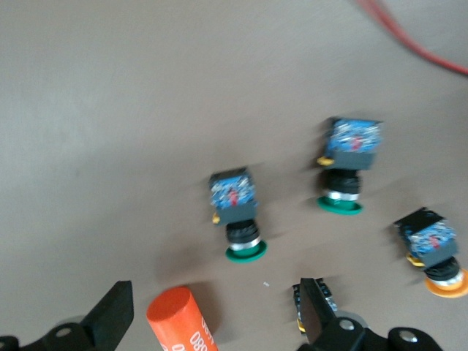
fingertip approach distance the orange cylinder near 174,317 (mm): 84
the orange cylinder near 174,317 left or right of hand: left
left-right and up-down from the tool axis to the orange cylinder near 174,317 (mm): left 46, down 71
